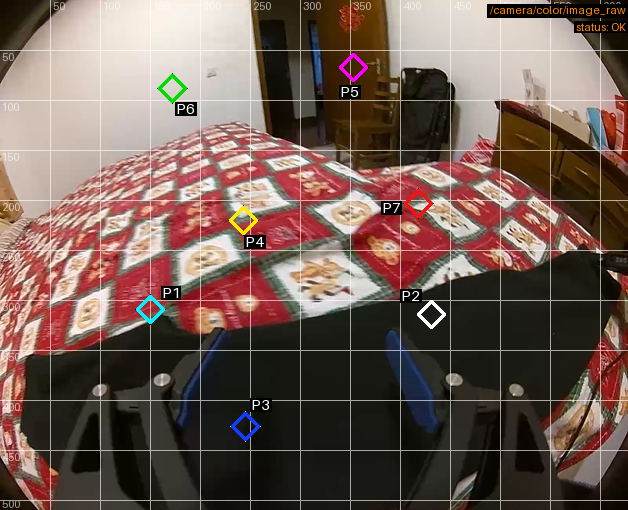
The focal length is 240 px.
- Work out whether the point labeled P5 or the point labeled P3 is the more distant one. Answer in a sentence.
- The point labeled P5 is further.
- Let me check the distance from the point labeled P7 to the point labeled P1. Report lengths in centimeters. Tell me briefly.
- Roughly 34.3 centimeters.
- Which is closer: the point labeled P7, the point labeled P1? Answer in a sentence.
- The point labeled P1 is nearer.
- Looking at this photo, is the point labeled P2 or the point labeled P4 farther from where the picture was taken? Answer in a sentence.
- The point labeled P4 lies farther out.
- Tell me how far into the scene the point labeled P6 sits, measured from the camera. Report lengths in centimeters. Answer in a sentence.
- That's 137.2 centimeters.
